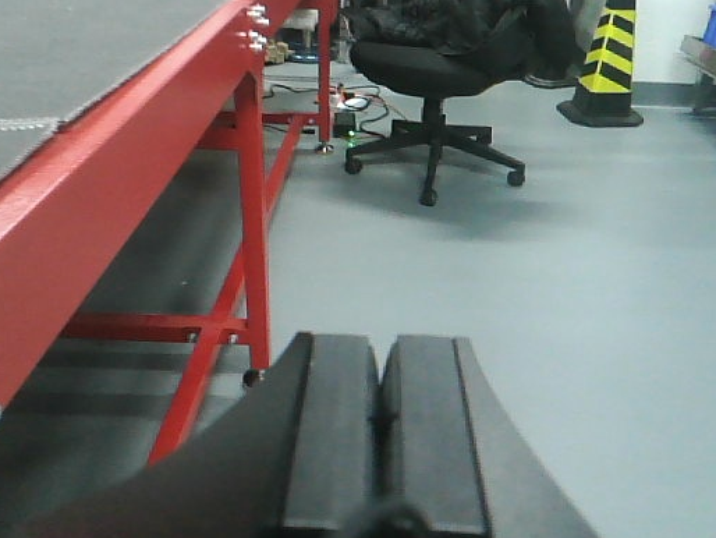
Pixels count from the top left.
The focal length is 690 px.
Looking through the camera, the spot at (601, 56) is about 2.78 meters away.
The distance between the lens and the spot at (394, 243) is 2.01 meters.
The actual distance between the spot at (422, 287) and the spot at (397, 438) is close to 1.72 meters.
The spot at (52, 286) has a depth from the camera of 0.46 meters.
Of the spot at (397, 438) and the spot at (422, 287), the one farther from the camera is the spot at (422, 287).
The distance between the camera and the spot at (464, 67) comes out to 2.02 meters.
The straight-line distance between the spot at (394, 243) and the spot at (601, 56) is 1.43 meters.
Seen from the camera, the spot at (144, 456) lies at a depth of 1.28 meters.
